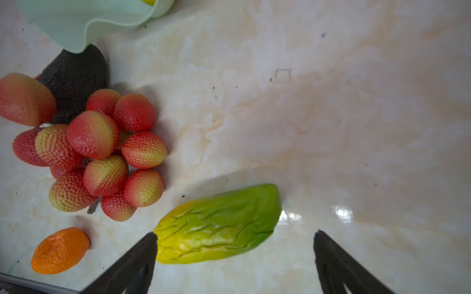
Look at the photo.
Query: Which sideways error, right or left from the camera's view, does the dark avocado have when the gripper is the reference?
Result: Left.
Query: Turn the image a quarter turn counterclockwise. Which of the dark avocado or the small orange seen at (59,250) would then be further right?
Result: The small orange.
Query: Compared with the right side of the image, does the left side show more or less of the dark avocado?
Result: More.
